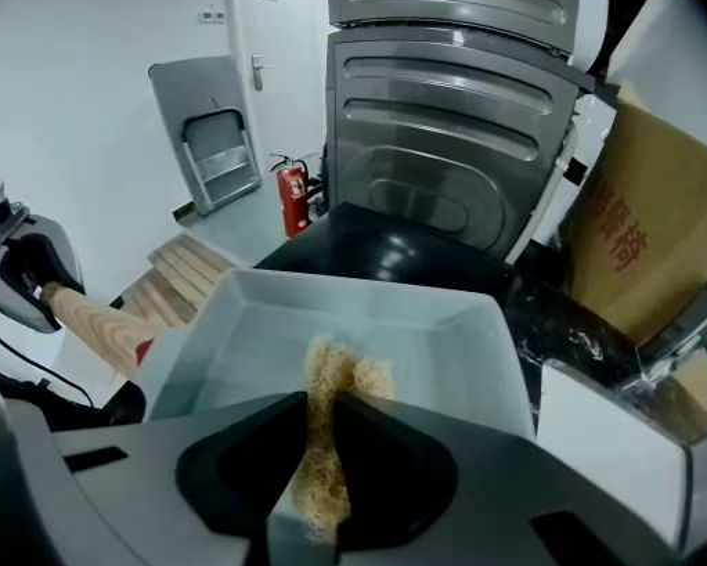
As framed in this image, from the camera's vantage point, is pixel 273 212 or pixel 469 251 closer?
pixel 469 251

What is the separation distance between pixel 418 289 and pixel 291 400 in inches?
4.08

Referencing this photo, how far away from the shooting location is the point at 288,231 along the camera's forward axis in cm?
103.2

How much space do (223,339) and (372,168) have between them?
0.52m

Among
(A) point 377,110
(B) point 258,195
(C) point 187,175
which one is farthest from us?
(B) point 258,195

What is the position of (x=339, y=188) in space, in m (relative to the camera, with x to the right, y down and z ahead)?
(-0.036, -0.277, 0.584)

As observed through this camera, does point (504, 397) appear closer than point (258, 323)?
Yes

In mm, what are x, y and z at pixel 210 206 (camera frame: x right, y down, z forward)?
(-1065, -595, 1309)

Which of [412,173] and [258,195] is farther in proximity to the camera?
[258,195]

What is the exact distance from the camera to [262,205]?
1.47 m

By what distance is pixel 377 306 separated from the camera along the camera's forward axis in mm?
150

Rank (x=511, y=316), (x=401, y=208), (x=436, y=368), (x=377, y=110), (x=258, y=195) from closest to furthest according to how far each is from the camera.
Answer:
(x=436, y=368) < (x=511, y=316) < (x=377, y=110) < (x=401, y=208) < (x=258, y=195)

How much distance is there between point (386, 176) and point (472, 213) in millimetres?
224

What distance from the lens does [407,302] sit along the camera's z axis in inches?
5.69

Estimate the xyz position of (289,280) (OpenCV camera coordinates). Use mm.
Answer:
(-45, -2, 142)

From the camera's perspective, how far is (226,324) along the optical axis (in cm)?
13.7

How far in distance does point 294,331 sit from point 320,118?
3.09 metres

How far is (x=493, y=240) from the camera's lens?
46.7 cm

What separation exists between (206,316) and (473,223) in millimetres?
547

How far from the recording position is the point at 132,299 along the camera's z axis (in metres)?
0.94

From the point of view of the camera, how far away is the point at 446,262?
0.23m

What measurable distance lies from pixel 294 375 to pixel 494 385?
12.8 cm

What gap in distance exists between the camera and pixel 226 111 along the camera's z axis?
3.639 feet
